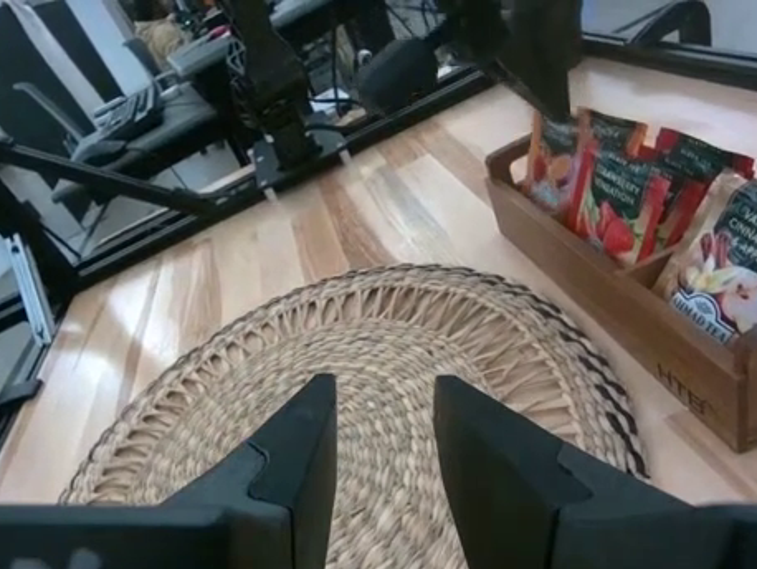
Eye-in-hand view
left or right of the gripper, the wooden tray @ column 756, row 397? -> right
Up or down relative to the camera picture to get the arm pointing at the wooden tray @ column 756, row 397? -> down
